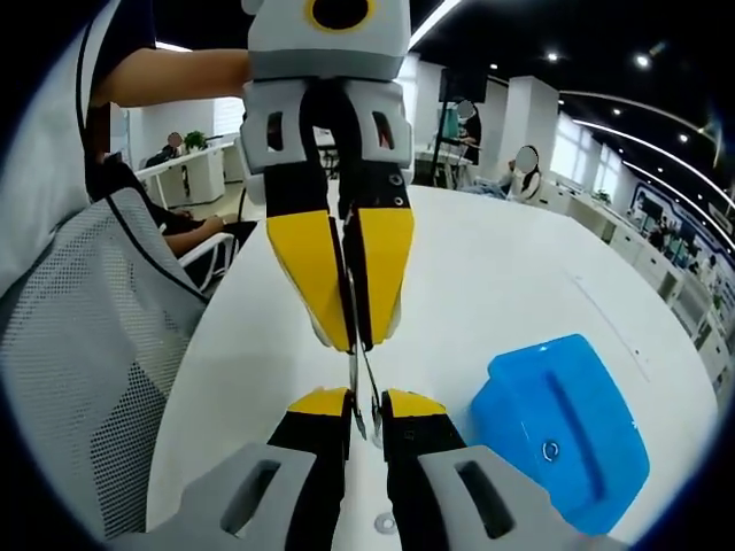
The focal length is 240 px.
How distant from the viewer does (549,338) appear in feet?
0.734

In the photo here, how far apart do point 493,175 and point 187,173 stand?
513.6cm

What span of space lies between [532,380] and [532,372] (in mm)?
17

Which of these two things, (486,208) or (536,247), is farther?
(486,208)

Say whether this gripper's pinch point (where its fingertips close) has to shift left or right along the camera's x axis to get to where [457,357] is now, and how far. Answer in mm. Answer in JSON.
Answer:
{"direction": "right", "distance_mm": 75}

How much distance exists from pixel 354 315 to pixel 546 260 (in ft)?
1.564

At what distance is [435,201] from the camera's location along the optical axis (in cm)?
59.4

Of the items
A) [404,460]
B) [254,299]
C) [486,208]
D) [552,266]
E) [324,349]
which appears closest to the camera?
[404,460]

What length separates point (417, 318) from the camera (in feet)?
0.784

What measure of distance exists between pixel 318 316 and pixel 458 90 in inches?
81.56

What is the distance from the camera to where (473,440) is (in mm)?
137

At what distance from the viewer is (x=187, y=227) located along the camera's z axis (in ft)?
2.175

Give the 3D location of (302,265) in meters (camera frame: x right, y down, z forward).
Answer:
(-0.021, -0.005, 0.072)

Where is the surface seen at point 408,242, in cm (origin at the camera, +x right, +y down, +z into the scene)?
(1.3, -1.3, 8.2)

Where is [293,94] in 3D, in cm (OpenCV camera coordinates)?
(-3.5, -8.4, 8.2)

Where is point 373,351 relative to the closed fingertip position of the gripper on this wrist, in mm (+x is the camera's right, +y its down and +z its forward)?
(-1, -1, 76)

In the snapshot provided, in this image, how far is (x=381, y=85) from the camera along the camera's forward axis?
0.094 m

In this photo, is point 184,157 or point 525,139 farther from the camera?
point 525,139

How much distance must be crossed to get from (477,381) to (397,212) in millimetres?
169

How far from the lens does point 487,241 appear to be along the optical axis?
16.37 inches

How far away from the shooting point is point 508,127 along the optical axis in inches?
126.60

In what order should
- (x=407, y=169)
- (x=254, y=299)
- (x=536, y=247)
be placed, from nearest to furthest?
(x=407, y=169) → (x=254, y=299) → (x=536, y=247)

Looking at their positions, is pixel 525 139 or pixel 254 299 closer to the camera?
pixel 254 299

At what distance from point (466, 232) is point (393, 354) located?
1.088 feet

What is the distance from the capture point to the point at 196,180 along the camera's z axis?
246.7 centimetres

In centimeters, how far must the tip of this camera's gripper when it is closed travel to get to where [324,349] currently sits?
8.4

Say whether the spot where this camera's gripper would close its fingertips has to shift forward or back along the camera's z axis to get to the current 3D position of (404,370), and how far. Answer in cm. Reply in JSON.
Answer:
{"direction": "forward", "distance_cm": 6.3}
